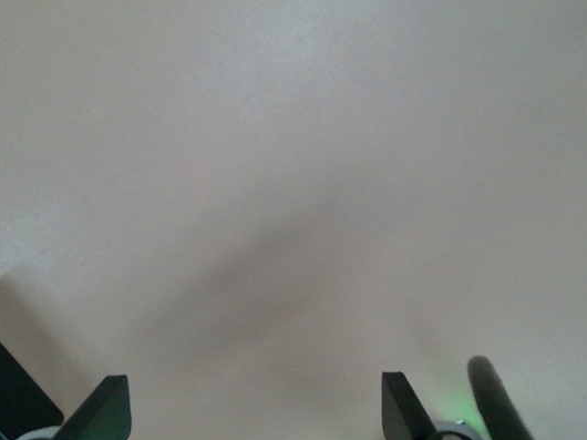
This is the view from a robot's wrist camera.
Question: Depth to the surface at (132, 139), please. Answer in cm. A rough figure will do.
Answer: Close to 54cm.

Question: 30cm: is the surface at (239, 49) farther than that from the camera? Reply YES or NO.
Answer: YES.

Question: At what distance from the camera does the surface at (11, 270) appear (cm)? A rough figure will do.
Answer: It's 57cm away.

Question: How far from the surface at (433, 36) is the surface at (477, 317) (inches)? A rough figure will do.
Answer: About 15in, straight-line.

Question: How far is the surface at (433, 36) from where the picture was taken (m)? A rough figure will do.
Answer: The camera is 0.52m from the surface at (433, 36).

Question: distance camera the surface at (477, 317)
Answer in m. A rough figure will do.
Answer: The camera is 0.62m from the surface at (477, 317).

